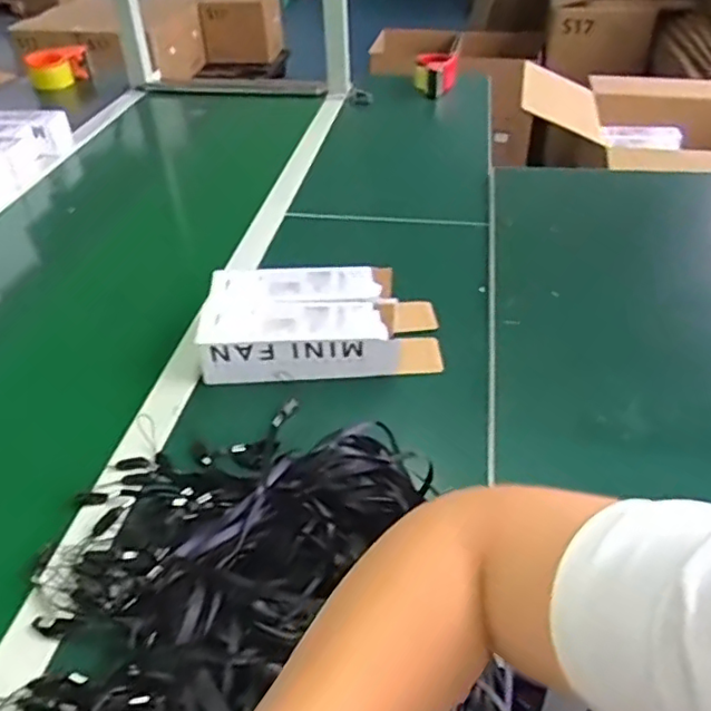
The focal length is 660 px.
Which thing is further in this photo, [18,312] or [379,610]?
[18,312]

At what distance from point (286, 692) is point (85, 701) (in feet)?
0.696

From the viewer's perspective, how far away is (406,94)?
4.694 feet

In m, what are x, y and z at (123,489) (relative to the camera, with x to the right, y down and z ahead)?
(-0.199, 0.115, 0.568)

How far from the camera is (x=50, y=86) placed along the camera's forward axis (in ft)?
5.291

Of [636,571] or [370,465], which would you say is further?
[370,465]

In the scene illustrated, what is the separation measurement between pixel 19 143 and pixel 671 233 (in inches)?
41.76

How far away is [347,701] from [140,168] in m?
1.596

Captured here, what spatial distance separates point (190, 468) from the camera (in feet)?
1.918

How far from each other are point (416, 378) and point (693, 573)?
0.453m

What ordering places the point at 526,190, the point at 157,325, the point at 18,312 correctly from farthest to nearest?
the point at 157,325 → the point at 18,312 → the point at 526,190

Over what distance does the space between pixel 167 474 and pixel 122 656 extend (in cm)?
16.9

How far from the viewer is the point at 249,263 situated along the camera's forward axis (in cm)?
112.4

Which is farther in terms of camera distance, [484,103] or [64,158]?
[484,103]

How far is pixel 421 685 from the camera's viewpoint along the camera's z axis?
29.1 centimetres

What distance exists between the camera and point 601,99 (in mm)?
1531

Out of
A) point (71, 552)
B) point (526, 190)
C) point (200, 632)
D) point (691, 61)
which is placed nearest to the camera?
point (200, 632)

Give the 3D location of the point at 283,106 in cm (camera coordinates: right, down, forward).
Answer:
(-16.5, -57.1, 152.3)

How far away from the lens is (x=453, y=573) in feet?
1.002

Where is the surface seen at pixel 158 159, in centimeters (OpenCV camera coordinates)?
(-48.9, -48.7, 165.4)

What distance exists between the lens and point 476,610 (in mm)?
300

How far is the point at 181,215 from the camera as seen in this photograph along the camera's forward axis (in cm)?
174.7

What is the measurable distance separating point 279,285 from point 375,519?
303mm
